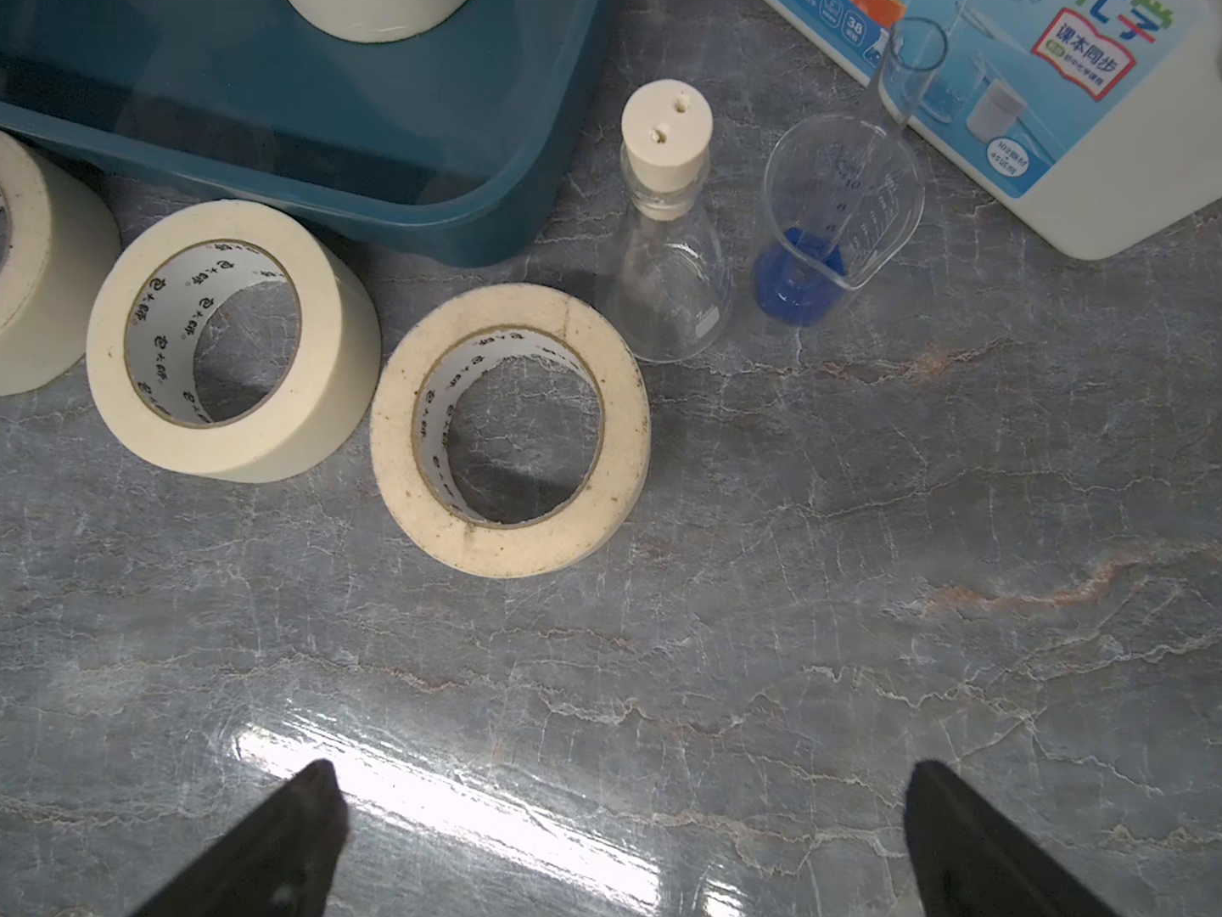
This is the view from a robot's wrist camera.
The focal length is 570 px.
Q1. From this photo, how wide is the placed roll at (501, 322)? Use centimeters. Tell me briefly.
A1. Measured across, the placed roll at (501, 322) comes to 11.7 cm.

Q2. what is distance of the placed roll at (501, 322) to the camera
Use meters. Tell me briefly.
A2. Along the camera's viewing axis, the placed roll at (501, 322) is 0.246 m out.

